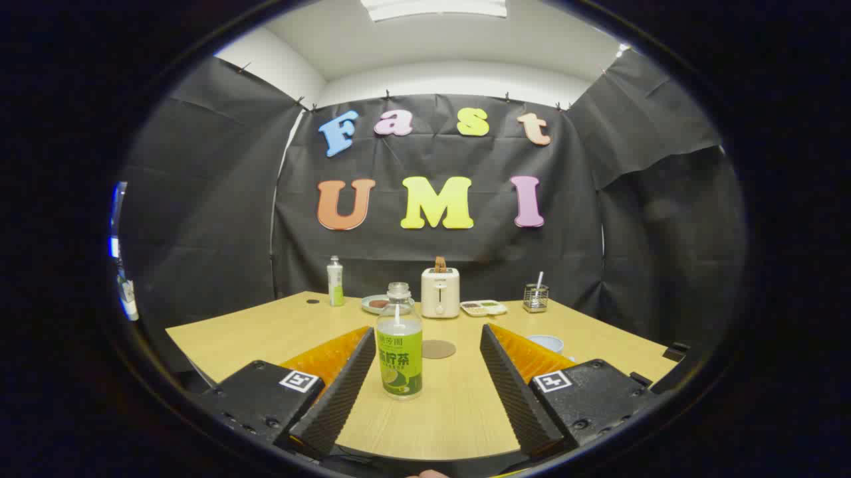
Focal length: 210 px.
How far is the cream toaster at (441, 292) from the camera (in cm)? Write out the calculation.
Real span ~ 11.1 cm
Edges: (421, 292), (459, 292)
Apparent span = 459 - 421 = 38 px
Depth = focal length * real span / apparent span = 210 * 11.1 / 38 = 61.3 cm
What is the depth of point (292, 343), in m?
0.334
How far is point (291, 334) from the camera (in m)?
0.377
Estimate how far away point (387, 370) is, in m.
0.210
